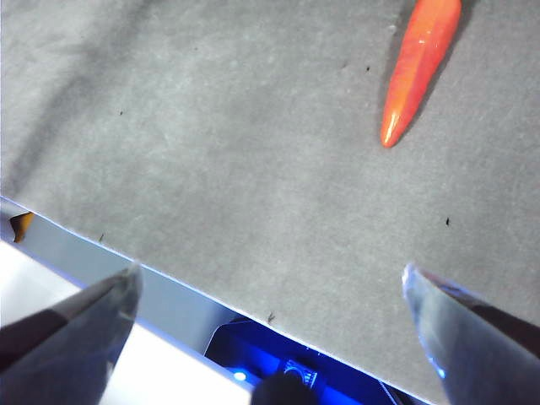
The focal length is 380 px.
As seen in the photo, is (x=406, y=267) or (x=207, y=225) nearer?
(x=406, y=267)

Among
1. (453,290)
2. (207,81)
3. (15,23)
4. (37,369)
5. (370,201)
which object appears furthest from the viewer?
(15,23)

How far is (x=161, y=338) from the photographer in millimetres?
357

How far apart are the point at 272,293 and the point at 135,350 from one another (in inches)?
5.79

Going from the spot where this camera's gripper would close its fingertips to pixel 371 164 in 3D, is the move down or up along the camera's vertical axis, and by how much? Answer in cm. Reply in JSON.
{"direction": "up", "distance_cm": 5.8}

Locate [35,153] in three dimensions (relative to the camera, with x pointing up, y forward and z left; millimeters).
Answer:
(63, 510, 321)

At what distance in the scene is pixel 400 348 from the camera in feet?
0.922

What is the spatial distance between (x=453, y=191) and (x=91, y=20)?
0.552 meters

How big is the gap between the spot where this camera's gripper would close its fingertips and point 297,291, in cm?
19.7

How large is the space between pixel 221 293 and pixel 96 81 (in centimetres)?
35.0

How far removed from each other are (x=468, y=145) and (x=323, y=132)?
124 mm

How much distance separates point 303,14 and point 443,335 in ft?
1.275

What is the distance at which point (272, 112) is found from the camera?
0.389 meters

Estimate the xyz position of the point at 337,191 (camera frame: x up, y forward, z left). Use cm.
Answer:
(0.9, 33.8, -5.4)

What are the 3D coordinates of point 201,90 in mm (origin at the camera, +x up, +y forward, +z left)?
(126, 435, 86)

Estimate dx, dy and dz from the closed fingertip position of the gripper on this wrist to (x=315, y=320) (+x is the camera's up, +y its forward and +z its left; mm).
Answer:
(-71, 176, -32)

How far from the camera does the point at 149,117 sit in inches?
17.81

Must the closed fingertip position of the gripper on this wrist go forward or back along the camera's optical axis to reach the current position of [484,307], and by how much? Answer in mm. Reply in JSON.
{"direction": "back", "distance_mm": 32}

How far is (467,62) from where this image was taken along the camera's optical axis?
330 millimetres

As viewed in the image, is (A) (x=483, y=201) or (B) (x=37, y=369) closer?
(B) (x=37, y=369)

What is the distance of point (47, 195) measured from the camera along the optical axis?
1.558 feet

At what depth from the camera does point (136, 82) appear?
0.482 metres

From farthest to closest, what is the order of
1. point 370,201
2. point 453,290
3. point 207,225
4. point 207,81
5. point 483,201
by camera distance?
point 207,81 → point 207,225 → point 370,201 → point 483,201 → point 453,290

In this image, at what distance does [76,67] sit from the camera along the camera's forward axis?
53.9 centimetres

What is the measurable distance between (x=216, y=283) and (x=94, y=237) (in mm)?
166

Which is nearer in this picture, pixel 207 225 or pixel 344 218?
pixel 344 218

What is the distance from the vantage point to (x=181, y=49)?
46.9 cm
